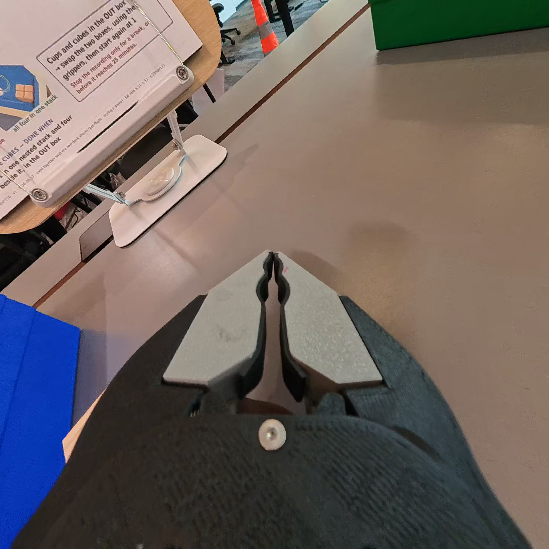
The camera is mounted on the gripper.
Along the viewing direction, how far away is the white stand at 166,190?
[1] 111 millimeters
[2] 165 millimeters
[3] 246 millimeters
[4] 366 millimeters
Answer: [4] 366 millimeters
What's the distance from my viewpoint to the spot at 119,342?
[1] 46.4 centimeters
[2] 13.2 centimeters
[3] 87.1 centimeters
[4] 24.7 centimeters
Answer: [4] 24.7 centimeters
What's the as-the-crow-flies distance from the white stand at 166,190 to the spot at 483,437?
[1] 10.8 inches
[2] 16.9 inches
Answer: [2] 16.9 inches
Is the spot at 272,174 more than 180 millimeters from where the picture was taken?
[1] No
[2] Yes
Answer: [2] Yes
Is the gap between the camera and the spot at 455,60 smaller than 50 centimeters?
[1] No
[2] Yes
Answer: [2] Yes
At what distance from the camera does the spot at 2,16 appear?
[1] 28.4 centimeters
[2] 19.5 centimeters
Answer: [2] 19.5 centimeters
